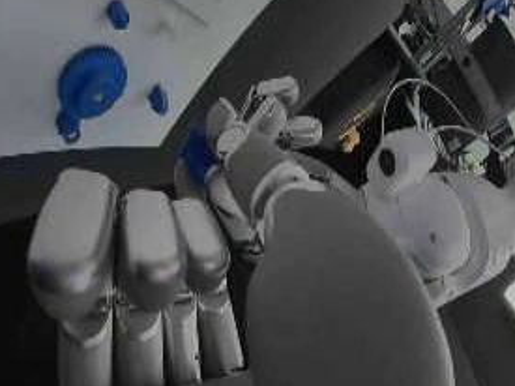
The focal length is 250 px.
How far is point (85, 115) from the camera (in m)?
0.18
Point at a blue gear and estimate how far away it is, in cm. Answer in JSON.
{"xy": [85, 81], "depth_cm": 16.1}
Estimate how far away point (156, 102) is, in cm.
24.3
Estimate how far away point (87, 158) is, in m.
0.27
